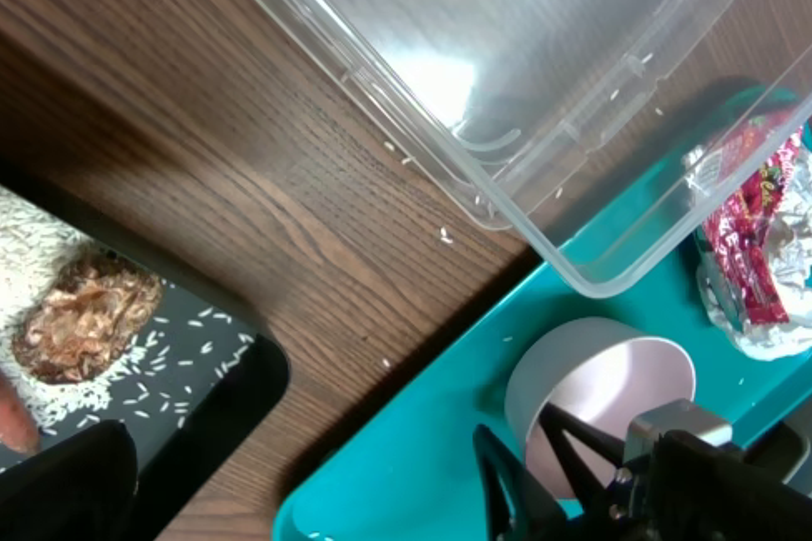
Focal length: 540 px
Of the two sideways gaps around the brown chunk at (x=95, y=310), is the gap to the left border the larger one?
no

If someone wants to set a spoon beside the brown chunk on the side opposite the gripper, which side, left or right, in the camera's view should they use?
left

